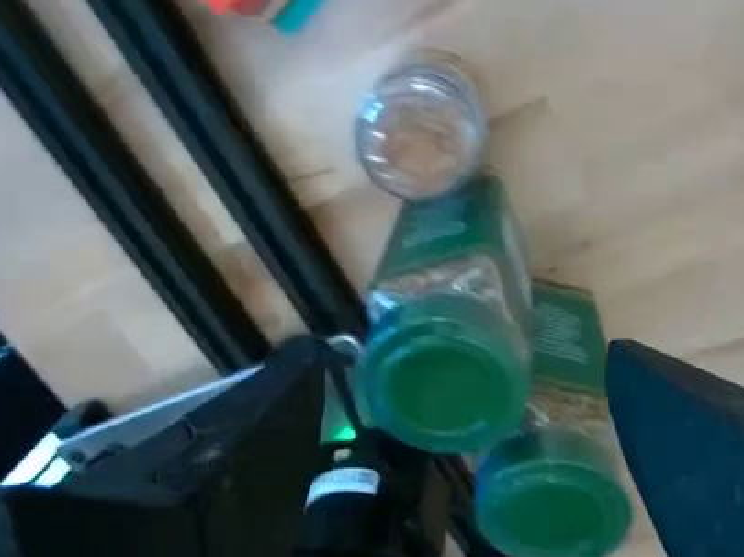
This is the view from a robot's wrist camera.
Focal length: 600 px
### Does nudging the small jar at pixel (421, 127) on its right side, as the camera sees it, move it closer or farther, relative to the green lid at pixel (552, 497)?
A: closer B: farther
B

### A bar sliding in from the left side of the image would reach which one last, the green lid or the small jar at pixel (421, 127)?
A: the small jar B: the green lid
B

